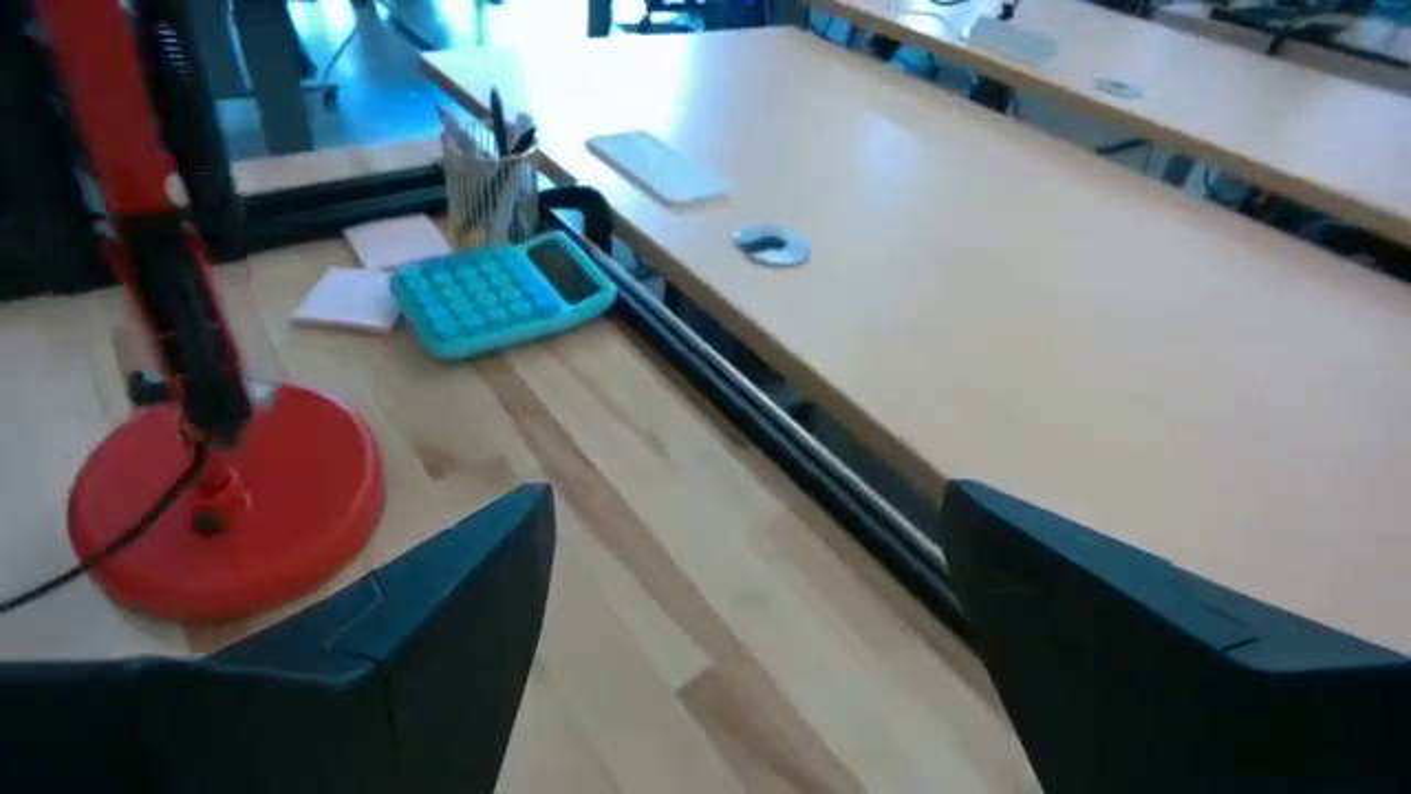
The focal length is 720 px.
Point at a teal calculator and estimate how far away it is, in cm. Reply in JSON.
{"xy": [488, 298], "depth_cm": 54.9}
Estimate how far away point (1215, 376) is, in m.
0.617
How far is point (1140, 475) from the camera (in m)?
0.506
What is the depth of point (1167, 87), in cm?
117.2
